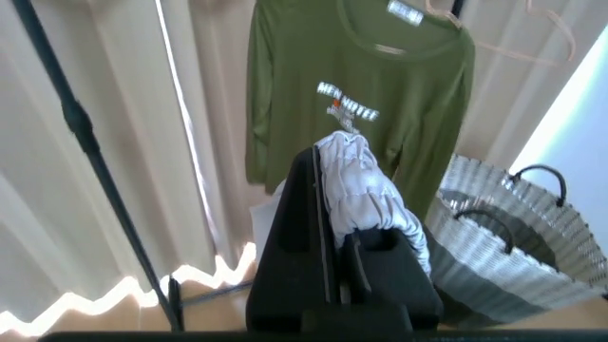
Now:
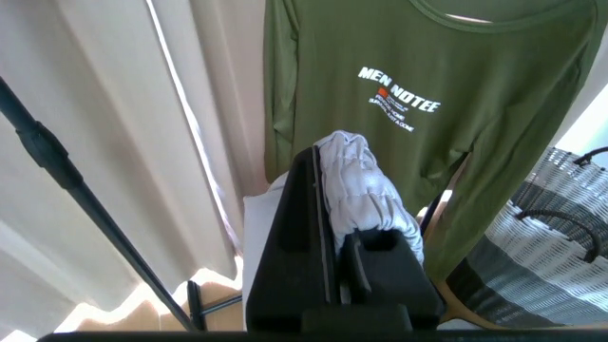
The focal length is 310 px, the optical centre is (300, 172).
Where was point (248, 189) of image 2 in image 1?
[230, 186]
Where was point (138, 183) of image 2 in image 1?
[136, 173]
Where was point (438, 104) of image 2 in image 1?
[376, 111]
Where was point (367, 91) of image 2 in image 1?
[324, 102]
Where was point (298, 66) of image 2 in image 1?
[273, 81]
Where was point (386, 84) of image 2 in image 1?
[338, 95]
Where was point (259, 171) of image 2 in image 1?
[241, 170]
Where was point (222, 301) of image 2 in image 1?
[200, 297]
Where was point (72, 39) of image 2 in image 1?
[102, 49]
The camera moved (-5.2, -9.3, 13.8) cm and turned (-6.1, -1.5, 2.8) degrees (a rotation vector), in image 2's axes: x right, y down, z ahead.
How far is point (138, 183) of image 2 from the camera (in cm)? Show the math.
In image 1: (136, 173)
Lens distortion: small
Corrected for the turn = (136, 173) rotated by (6.1, 1.5, -2.8) degrees = (145, 148)
Disparity in y = 148 - 183 = -35 px
Pixels from centre = 148 - 172 = -24 px
Depth = (focal length * move down - pixels from centre * move ahead) / disparity = (310 * (-9.3) - (-24) * 13.8) / (-35) = (-2883 - (-331.2)) / (-35) = -2551.8 / (-35) = 72.9 cm
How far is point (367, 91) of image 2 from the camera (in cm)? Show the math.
In image 1: (324, 102)
Lens distortion: small
Corrected for the turn = (324, 102) rotated by (6.1, 1.5, -2.8) degrees = (329, 65)
Disparity in x = 329 - 367 = -38 px
Pixels from centre = 329 - 300 = 29 px
Depth = (focal length * move right - pixels from centre * move ahead) / disparity = (310 * (-5.2) - 29 * 13.8) / (-38) = (-1612 - 400.2) / (-38) = -2012.2 / (-38) = 53.0 cm
